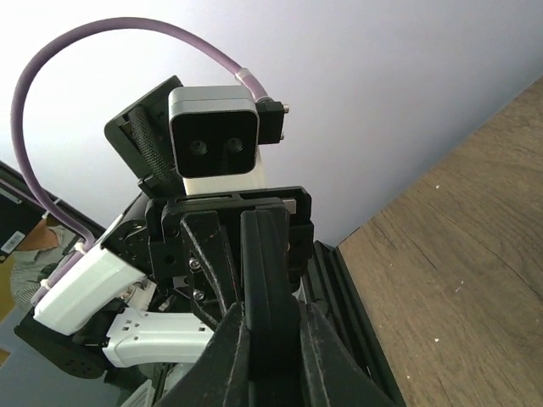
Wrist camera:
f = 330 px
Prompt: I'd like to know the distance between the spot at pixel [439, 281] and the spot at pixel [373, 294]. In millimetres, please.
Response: Estimated: 104 mm.

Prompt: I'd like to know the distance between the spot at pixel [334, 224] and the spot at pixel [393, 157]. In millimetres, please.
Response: Estimated: 182 mm.

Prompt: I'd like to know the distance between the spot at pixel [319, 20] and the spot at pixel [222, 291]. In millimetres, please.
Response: Estimated: 522 mm.

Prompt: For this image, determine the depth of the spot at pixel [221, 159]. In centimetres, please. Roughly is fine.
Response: Roughly 17 cm from the viewpoint.

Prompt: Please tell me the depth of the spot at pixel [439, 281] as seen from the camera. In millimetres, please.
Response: Depth: 433 mm.

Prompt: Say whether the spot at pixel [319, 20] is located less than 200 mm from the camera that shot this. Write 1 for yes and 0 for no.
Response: 0

